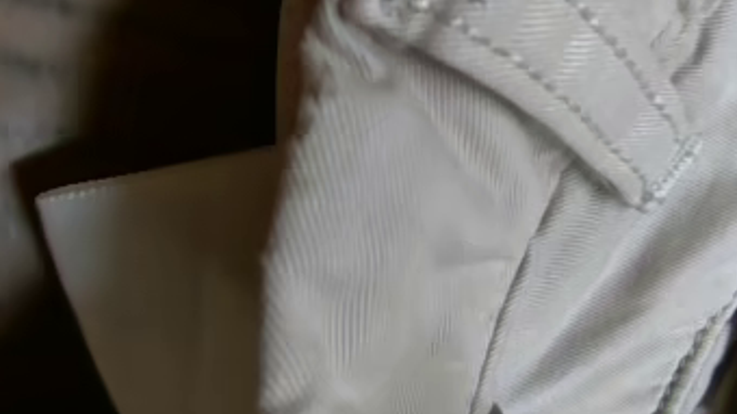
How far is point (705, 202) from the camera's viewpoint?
0.129 metres

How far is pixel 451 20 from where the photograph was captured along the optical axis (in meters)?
0.093

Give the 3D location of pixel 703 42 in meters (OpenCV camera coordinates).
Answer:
(0.062, -0.031, 0.125)

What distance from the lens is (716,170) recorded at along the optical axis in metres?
0.131

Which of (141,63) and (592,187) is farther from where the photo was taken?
(592,187)

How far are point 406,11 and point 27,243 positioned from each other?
5.2 centimetres

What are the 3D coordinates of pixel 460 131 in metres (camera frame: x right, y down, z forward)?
(0.013, -0.011, 0.100)

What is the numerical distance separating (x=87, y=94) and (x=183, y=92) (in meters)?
0.010

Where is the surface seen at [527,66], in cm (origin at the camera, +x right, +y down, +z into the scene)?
(2.3, -2.0, 10.0)

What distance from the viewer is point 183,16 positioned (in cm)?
7.8

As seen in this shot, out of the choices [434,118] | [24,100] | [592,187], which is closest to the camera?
[24,100]

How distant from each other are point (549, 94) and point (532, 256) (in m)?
0.027

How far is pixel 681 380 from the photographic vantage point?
0.132 metres

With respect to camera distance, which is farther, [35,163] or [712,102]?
[712,102]

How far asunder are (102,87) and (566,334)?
0.085 metres

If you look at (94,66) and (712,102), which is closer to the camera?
(94,66)

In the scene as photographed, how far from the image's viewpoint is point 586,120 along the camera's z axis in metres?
0.109

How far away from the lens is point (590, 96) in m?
0.108

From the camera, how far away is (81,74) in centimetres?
7.4

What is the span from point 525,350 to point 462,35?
0.053 meters

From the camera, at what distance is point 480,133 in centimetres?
10.1

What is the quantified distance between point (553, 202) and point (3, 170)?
0.079 metres

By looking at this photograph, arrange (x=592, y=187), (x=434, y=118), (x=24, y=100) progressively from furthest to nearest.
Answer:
(x=592, y=187) → (x=434, y=118) → (x=24, y=100)
